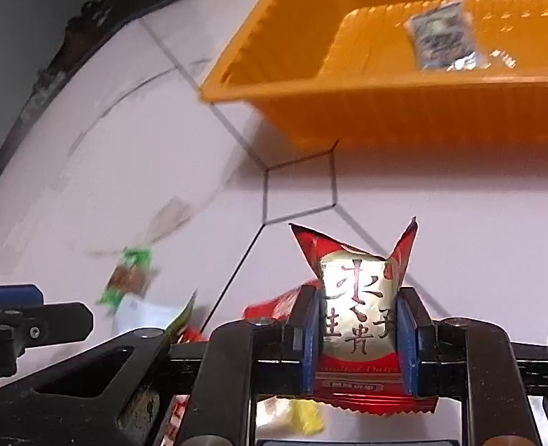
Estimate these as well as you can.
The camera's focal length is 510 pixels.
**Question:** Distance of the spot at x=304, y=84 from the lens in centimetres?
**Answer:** Around 26.6cm.

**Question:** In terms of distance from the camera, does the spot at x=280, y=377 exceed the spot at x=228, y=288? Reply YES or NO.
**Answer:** NO

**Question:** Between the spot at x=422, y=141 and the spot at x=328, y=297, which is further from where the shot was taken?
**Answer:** The spot at x=422, y=141, by depth.

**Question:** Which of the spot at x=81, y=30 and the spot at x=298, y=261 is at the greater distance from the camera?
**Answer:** The spot at x=81, y=30 lies farther out.

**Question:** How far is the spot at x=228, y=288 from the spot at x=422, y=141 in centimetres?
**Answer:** Close to 14.4cm.

